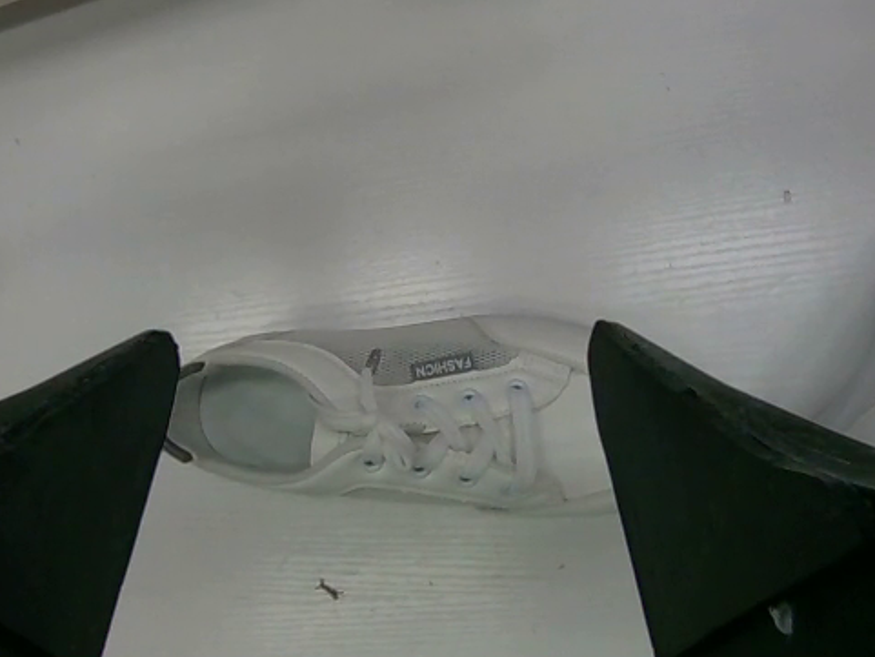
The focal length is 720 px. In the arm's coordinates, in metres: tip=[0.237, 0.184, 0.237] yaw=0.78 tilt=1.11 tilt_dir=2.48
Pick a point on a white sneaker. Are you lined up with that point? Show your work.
White sneaker: at (468, 412)
Where the gripper would land, going straight down: (492, 379)
Error right in the picture ≈ -0.009 m
Error up in the picture ≈ -0.012 m
Picture right, in the arm's axes = (cos(yaw), sin(yaw)) = (cos(0.78), sin(0.78)) = (0.711, 0.703)
Picture up, in the arm's axes = (-sin(yaw), cos(yaw)) = (-0.703, 0.711)
Move = error right * picture right + error up * picture up = -0.009 * (0.711, 0.703) + (-0.012) * (-0.703, 0.711) = (0.002, -0.015) m
Target = tip + move = (0.237, 0.184) + (0.002, -0.015) = (0.239, 0.169) m
Distance to move = sqrt(0.002^2 + (-0.015)^2) = 0.015 m
Lined up (within 0.02 m)? 0.015 < 0.02, so yes
